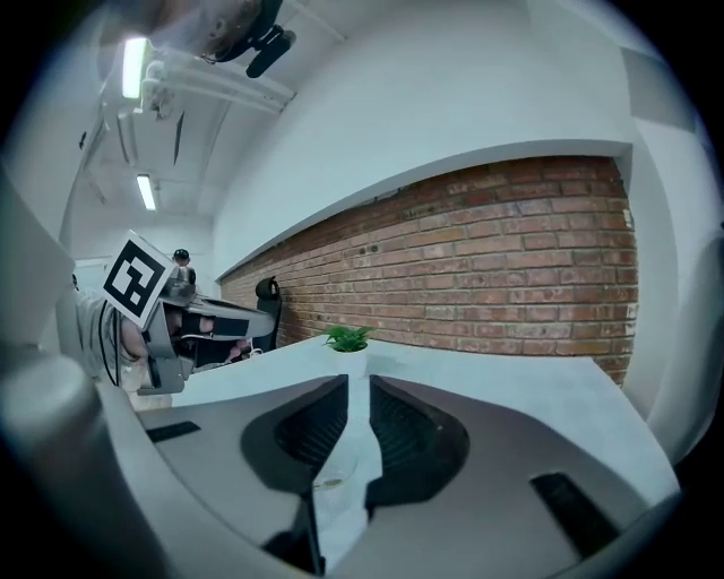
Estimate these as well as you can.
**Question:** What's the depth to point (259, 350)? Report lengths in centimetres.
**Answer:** Its depth is about 108.7 cm.

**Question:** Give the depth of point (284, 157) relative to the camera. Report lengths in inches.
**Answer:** Roughly 40.2 in from the viewpoint.

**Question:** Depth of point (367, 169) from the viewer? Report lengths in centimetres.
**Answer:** I'd say 61.0 cm.

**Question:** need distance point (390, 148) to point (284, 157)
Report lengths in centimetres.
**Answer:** I'd say 94.5 cm.

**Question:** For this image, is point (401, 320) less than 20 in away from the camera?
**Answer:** nope

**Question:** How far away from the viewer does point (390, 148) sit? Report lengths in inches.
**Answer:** Around 21.1 in.

